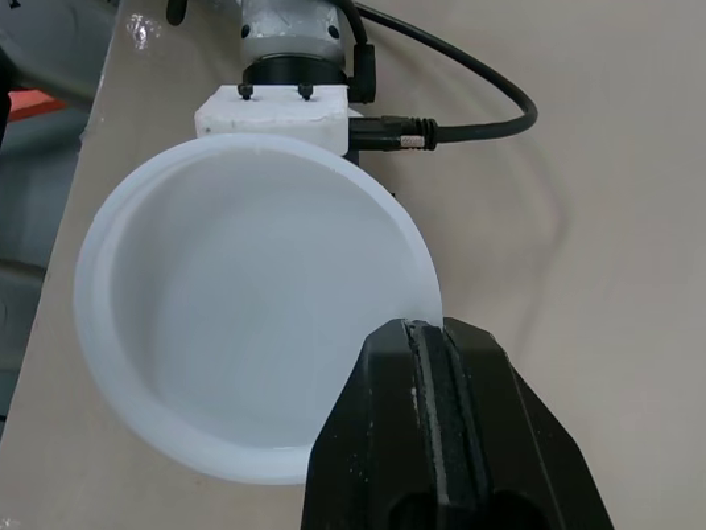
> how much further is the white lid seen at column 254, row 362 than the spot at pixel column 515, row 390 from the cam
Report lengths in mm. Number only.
41
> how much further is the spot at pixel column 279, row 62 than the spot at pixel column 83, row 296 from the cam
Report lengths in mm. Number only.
121
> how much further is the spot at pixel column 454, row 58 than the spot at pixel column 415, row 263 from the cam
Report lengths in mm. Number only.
160
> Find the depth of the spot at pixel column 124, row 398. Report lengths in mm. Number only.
98
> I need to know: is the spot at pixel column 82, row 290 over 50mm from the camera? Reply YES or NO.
YES
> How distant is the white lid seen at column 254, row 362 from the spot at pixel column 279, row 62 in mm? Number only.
150
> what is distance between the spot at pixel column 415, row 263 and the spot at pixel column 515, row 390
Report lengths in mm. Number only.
37
